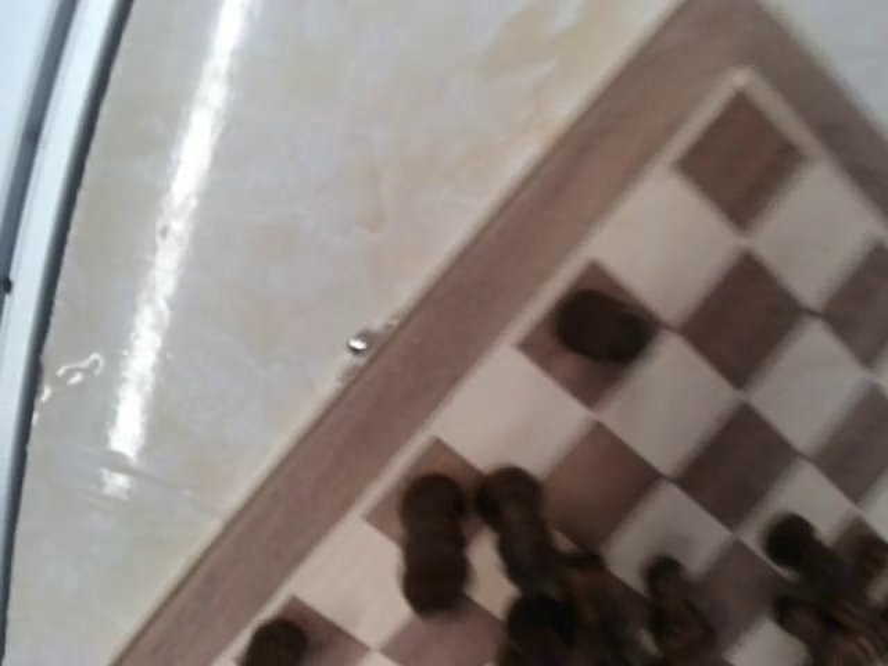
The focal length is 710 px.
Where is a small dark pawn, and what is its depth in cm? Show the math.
Location: (433, 502)
Edge pixels: (403, 545), (466, 543)
Size in pixels = sqrt((466 - 403)**2 + (545 - 543)**2) = 63 px
Real size ~ 1.4 cm
Depth = focal length * real size / size in pixels = 710 * 1.4 / 63 = 15.8 cm
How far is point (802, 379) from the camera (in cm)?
18.7
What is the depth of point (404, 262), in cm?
20.0
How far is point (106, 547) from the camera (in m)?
0.211
